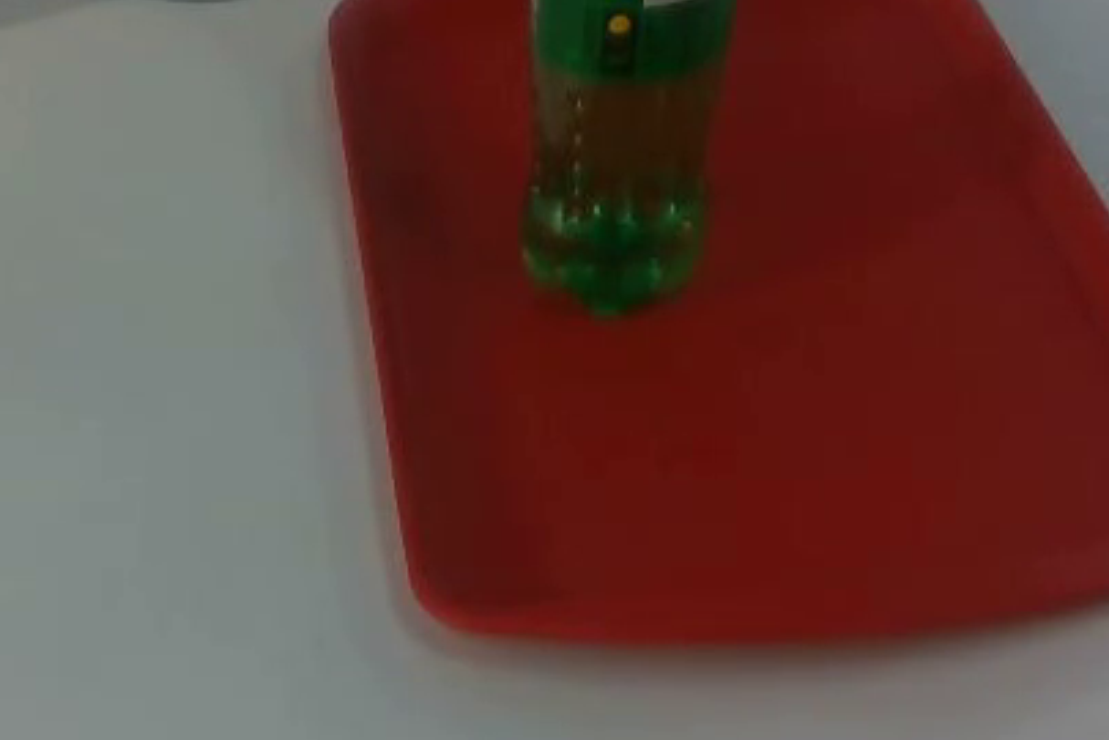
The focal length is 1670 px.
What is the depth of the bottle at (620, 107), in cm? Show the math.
True size ≈ 5.6 cm
Endpoints: (534, 103), (711, 113)
Size in pixels = √((711 - 534)² + (113 - 103)²) = 177 px
Distance from the camera = focal length · true size / size in pixels = 1670 · 5.6 / 177 = 52.8 cm
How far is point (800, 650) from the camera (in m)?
0.488
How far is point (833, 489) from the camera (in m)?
0.524
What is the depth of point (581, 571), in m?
0.510
